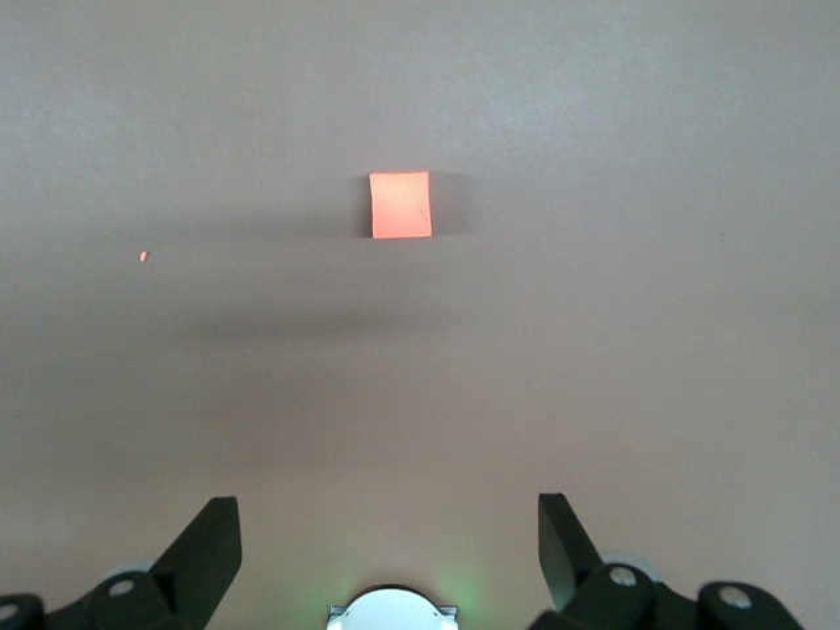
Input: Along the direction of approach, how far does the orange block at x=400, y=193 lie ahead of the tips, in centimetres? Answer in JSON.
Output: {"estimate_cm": 35.9}
